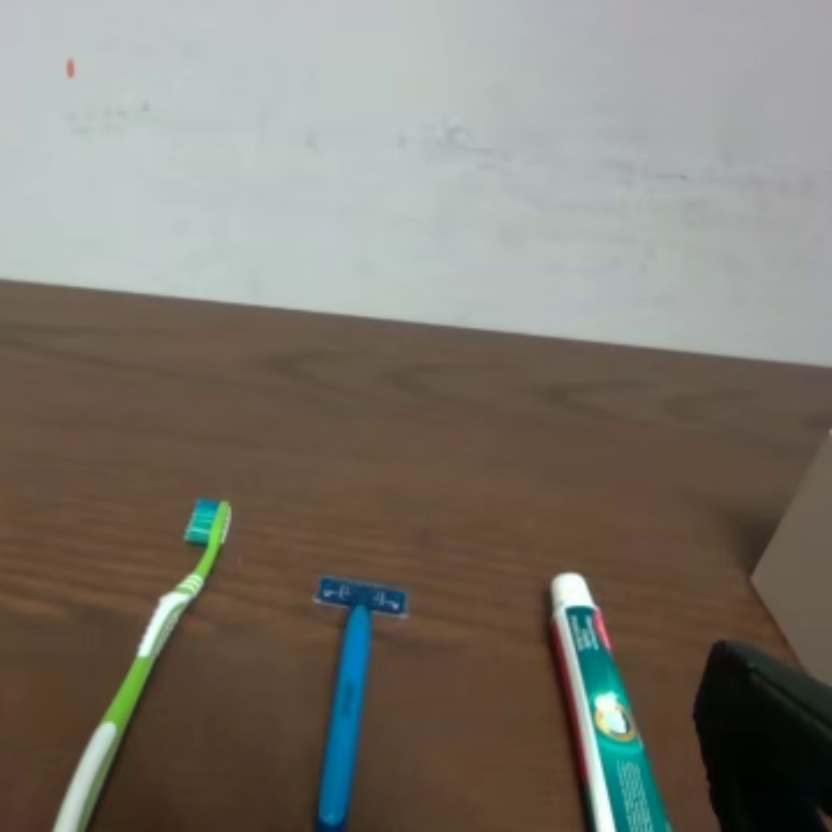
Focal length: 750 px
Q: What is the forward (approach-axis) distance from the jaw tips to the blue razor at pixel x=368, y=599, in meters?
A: approximately 0.192 m
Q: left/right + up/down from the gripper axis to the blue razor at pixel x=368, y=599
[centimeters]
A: 1.9 cm to the right, 14.5 cm down
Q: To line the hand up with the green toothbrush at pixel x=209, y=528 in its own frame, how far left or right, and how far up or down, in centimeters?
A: 5.6 cm to the left, 13.4 cm down
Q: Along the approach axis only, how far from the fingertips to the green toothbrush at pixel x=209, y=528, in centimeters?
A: approximately 23.0 cm
